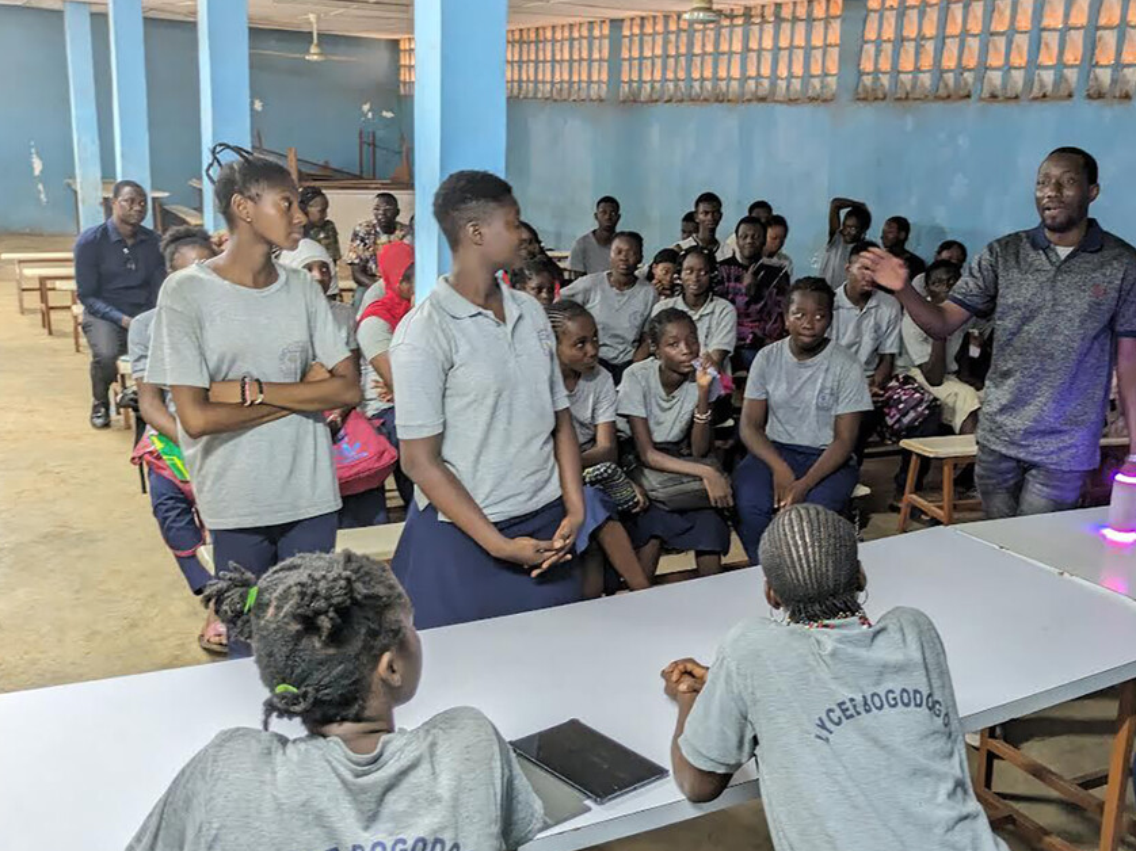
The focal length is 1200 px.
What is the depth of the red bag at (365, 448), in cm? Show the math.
Edges: (354, 409), (354, 495)
Real size: about 28.5 cm
Size in the image = 495 - 409 = 86 px
Depth = focal length * real size / size in the image = 1200 * 28.5 / 86 = 397.7 cm
